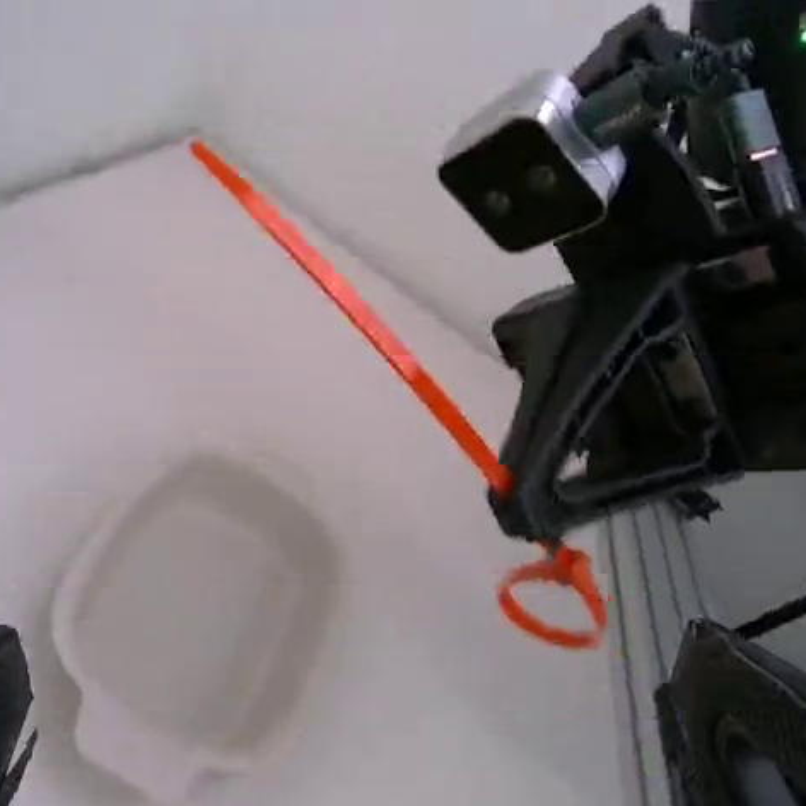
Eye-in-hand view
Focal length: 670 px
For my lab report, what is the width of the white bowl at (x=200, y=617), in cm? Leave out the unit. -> 14.2
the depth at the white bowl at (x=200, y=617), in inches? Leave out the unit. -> 15.6
